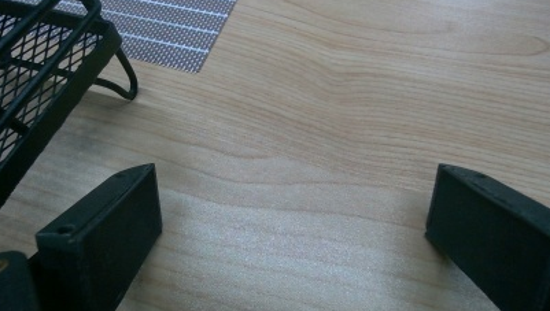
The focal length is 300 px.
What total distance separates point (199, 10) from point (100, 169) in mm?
92

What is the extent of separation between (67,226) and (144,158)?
0.186ft

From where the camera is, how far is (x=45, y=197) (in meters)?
0.102

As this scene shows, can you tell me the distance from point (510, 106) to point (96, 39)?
163 mm

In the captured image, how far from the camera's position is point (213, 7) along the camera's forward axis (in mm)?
149

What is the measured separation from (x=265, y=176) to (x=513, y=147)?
96 mm

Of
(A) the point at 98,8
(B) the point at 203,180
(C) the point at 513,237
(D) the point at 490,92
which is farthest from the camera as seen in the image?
(D) the point at 490,92

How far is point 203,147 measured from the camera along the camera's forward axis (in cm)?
11.3

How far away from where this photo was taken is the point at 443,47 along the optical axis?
140 mm

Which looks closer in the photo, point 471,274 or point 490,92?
point 471,274

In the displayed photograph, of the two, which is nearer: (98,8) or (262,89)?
(98,8)

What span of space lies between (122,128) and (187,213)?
0.149 feet

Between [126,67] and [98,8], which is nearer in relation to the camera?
[98,8]

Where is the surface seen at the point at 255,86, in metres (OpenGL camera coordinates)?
(-0.008, 0.029, -0.126)

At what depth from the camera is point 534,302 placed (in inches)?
2.28

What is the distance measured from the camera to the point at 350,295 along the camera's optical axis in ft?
0.296

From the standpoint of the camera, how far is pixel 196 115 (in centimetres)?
11.9

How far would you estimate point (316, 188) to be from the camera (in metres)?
0.106

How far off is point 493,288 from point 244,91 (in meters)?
0.102

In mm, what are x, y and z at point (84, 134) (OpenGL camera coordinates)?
(-74, 8, -114)

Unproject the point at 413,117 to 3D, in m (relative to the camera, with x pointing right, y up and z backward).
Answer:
(0.056, 0.015, -0.121)

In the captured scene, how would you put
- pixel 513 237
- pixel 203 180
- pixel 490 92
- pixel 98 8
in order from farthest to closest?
pixel 490 92
pixel 203 180
pixel 98 8
pixel 513 237

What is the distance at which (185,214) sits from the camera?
10.1cm
